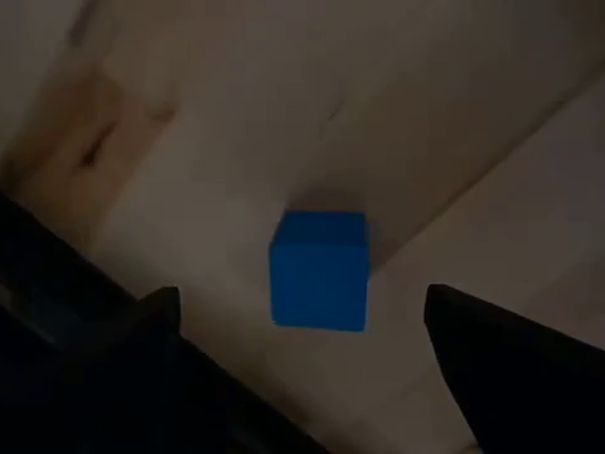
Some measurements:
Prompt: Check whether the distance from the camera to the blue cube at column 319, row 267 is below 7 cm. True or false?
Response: False.

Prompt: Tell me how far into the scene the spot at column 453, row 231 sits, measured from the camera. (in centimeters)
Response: That's 14.2 cm.

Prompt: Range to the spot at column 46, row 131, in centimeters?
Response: Estimated at 14.2 cm.

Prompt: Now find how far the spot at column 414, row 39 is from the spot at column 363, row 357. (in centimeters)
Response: Estimated: 11.5 cm.

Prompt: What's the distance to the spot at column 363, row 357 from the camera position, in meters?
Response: Depth: 0.165 m.

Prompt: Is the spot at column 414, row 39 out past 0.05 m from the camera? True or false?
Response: True.

